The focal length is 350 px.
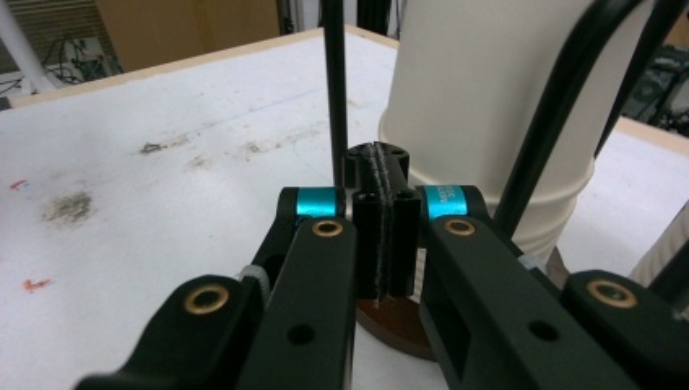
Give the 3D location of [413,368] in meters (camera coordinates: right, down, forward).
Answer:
(0.026, 0.066, 0.133)

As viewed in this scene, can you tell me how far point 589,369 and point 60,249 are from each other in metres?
0.222

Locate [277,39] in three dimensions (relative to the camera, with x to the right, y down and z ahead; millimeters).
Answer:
(-87, -199, 454)

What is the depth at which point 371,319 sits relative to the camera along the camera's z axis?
13.7 centimetres

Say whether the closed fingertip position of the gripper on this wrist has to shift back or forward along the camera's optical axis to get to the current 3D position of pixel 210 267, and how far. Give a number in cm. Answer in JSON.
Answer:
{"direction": "forward", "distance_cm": 5.7}

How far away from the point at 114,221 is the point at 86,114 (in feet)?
0.502

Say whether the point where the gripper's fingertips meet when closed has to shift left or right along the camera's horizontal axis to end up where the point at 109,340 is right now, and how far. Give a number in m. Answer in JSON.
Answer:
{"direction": "left", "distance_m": 0.104}

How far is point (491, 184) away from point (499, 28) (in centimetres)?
4.1

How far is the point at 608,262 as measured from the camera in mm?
171

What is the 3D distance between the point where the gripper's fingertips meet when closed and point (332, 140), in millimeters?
35

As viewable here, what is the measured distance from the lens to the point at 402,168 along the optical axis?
0.084 meters

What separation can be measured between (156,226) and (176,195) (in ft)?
0.084

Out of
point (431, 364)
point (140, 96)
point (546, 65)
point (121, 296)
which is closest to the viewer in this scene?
point (546, 65)

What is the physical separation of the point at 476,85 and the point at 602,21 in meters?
0.029

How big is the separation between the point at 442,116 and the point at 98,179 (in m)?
0.223

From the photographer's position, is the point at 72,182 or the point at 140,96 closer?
the point at 72,182

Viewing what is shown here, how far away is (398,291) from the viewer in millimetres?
78

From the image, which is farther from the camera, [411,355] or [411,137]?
[411,355]

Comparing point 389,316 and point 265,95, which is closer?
point 389,316

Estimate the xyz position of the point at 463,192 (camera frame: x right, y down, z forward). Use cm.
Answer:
(2.5, 0.0, 7.4)

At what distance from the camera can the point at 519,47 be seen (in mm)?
82

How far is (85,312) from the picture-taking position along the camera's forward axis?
0.151 m

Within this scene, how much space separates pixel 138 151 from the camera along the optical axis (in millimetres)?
247

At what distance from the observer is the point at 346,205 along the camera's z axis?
73 mm

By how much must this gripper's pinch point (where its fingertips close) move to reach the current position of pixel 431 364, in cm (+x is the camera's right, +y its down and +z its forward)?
(2.4, 5.8, 2.1)

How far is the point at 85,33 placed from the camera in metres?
1.727

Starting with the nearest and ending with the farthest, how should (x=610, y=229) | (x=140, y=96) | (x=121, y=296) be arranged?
1. (x=121, y=296)
2. (x=610, y=229)
3. (x=140, y=96)
